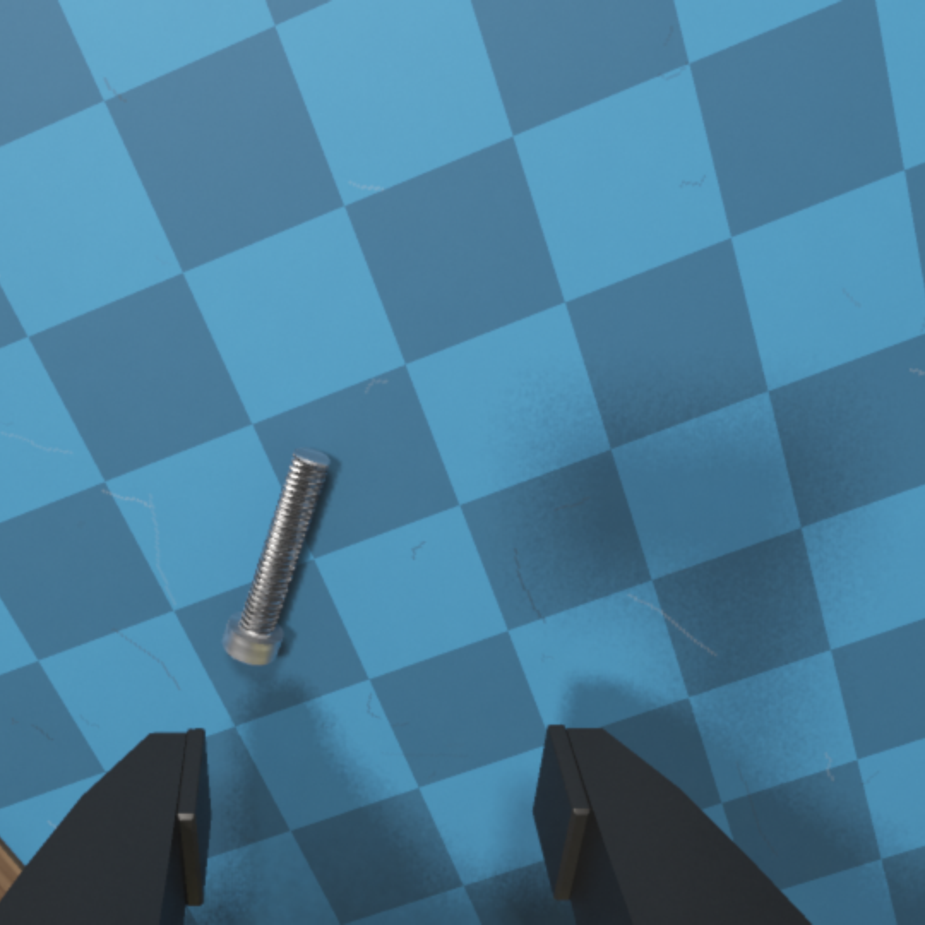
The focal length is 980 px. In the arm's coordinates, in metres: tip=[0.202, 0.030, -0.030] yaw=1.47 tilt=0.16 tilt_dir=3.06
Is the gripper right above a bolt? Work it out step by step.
Bolt: at (276, 562)
Going straight down, the gripper lands at: (361, 642)
Error right in the image ~ -0.014 m
Error up in the image ~ 0.019 m
Image right, in the arm's axes = (cos(yaw), sin(yaw)) = (cos(1.47), sin(1.47)) = (0.101, 0.995)
Image up, in the arm's axes = (-sin(yaw), cos(yaw)) = (-0.995, 0.101)
Move = error right * image right + error up * image up = -0.014 * (0.101, 0.995) + 0.019 * (-0.995, 0.101) = (-0.020, -0.012) m
Goal = tip + move = (0.202, 0.030) + (-0.020, -0.012) = (0.182, 0.018) m
Distance to move = sqrt((-0.020)**2 + (-0.012)**2) = 0.023 m
Lined up (within 0.02 m)? 0.023 >= 0.02, so no
